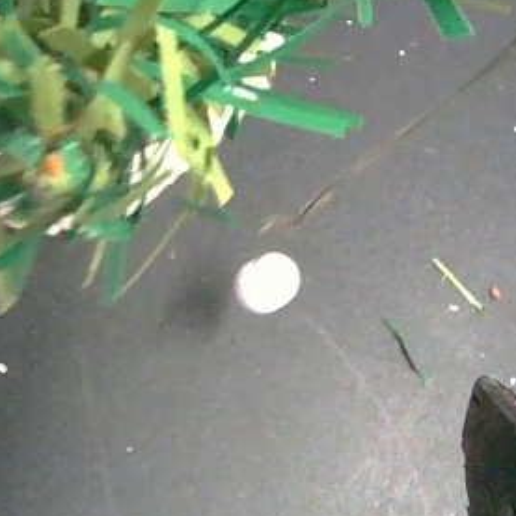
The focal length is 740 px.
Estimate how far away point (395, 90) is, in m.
0.278
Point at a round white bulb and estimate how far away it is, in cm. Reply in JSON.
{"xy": [269, 280], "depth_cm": 20.9}
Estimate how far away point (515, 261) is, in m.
0.254
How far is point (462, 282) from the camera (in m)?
0.248
